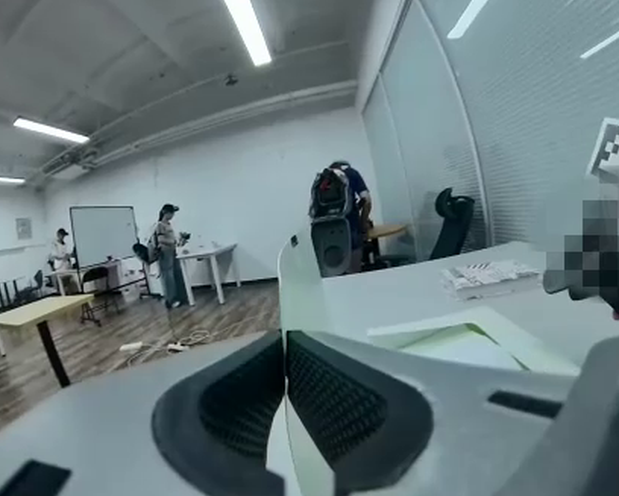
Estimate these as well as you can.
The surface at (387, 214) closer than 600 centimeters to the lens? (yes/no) Yes
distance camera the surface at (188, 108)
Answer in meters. 3.206 meters
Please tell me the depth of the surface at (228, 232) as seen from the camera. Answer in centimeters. 360.4 centimeters
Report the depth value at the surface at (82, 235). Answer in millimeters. 2350 millimeters
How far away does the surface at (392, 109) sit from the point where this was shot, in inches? 79.4 inches
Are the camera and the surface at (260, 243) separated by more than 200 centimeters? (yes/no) Yes
